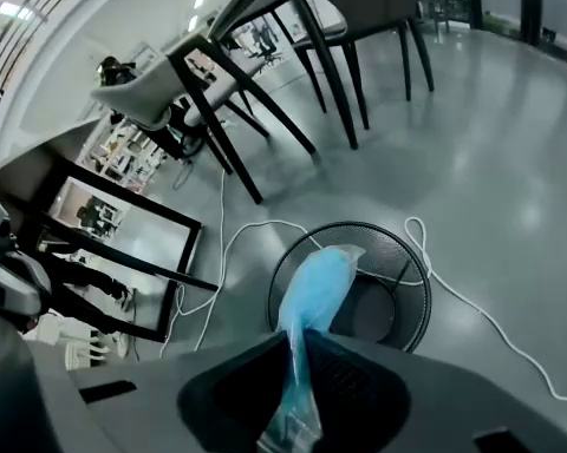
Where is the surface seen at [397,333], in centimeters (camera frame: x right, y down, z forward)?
(28.0, 26.2, 34.6)

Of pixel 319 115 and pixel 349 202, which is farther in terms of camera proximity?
pixel 319 115

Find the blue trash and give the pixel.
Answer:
(315, 282)

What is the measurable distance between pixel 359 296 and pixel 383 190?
36.4 cm

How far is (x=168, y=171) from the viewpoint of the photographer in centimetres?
214.0

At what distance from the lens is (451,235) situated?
0.38m

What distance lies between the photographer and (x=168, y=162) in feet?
7.92

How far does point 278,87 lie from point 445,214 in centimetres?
190.1

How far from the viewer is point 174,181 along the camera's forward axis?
1773 mm

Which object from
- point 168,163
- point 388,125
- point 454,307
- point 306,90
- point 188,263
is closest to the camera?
point 454,307

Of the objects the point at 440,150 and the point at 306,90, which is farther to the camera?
the point at 306,90

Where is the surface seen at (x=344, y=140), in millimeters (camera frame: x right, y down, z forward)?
(272, -400, 766)

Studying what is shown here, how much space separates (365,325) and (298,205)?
0.49 m

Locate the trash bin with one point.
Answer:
[424,291]

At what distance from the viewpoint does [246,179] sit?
28.76 inches

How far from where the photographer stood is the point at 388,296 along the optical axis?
1.321 feet

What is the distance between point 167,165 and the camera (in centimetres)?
233.7

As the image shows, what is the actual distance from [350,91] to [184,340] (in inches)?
64.83

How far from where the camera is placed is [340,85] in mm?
528
